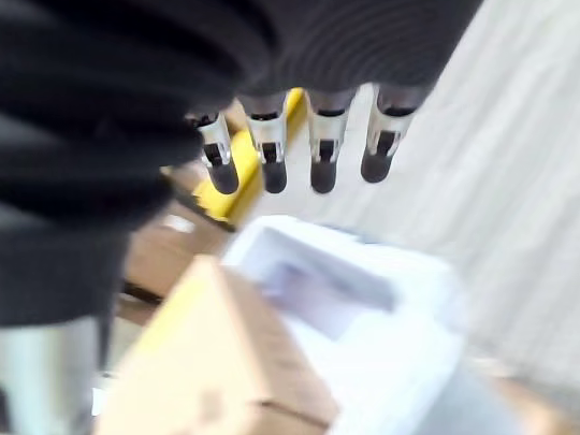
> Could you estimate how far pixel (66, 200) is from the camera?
6.5 cm.
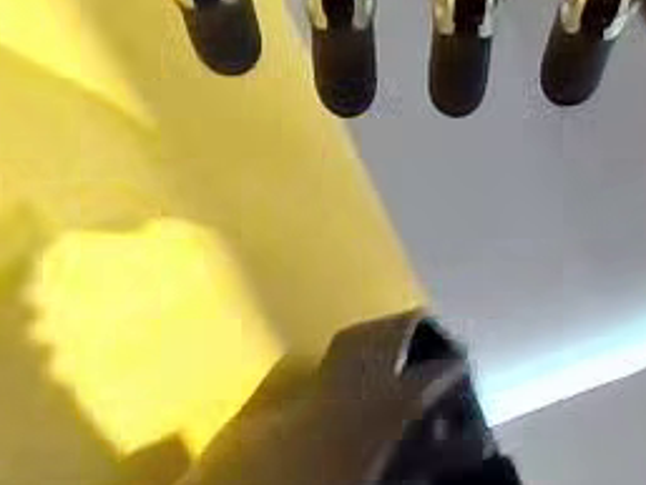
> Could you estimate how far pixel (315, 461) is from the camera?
7.7 cm.
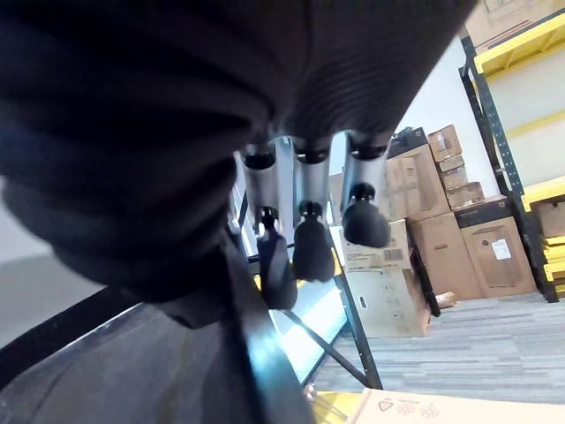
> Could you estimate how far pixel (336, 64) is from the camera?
7.1 cm.
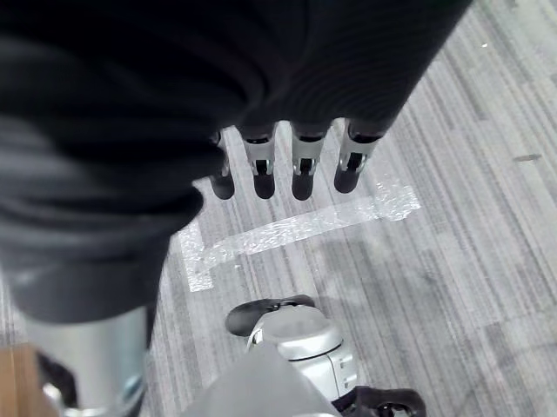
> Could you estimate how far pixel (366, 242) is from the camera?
57.3 cm.
